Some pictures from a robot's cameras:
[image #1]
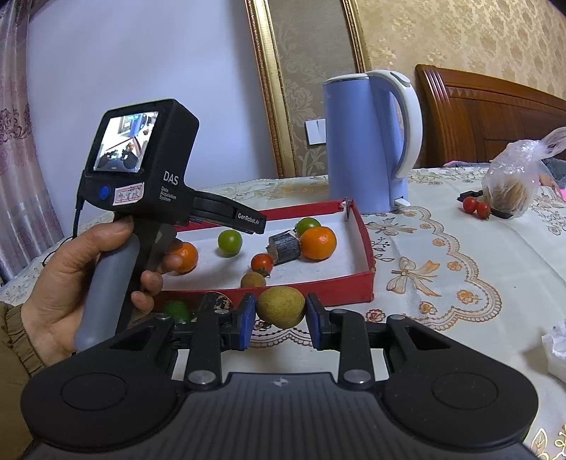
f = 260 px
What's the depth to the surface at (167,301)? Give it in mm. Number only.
255
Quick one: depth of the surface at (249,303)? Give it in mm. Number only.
120
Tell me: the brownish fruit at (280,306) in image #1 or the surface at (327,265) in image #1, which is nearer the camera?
brownish fruit at (280,306) in image #1
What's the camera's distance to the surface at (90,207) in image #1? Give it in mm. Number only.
1065
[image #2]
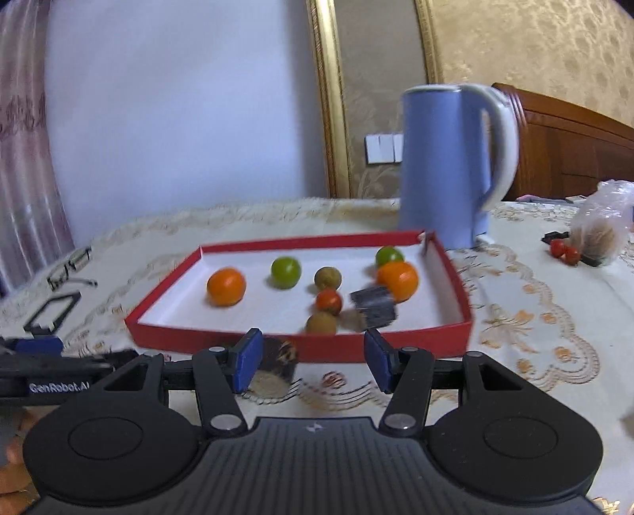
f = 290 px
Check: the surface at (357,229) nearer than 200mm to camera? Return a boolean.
false
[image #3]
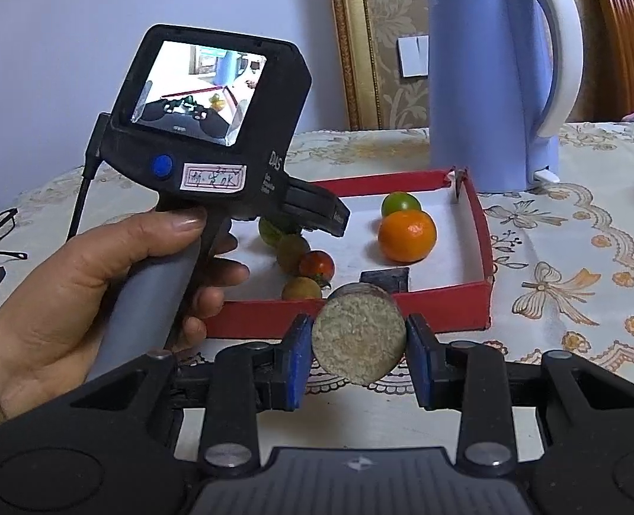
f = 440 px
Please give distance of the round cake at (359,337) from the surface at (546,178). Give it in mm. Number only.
353
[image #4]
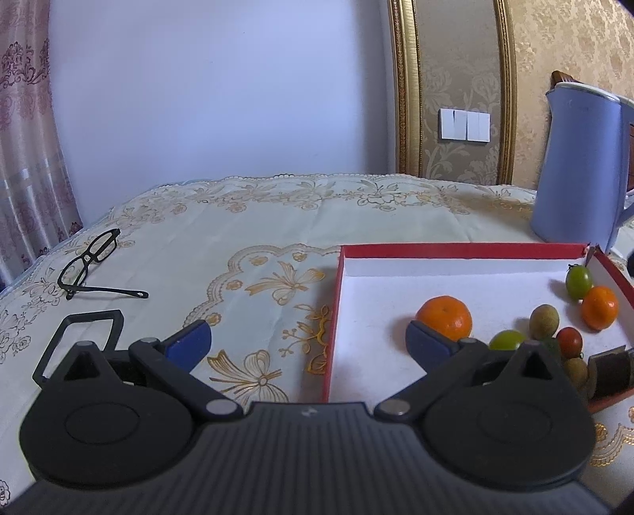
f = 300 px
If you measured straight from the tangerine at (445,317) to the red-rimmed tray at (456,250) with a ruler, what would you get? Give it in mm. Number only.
110
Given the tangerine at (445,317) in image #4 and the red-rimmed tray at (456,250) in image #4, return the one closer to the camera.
tangerine
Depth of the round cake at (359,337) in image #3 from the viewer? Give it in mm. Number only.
129
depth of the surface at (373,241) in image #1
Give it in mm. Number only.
336
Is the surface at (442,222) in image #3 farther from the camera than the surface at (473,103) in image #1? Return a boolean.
false
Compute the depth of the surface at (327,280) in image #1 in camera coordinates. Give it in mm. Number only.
227
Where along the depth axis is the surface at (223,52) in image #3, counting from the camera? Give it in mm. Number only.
177
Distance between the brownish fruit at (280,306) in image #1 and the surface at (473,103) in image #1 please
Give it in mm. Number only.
1220
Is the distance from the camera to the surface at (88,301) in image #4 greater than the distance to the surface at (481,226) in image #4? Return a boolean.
false
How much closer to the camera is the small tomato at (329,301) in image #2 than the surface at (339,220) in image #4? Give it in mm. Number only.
139
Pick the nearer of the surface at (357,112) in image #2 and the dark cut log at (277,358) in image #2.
dark cut log at (277,358) in image #2
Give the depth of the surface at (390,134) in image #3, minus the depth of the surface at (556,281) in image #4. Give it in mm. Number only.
442
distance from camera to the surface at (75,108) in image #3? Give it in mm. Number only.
1055
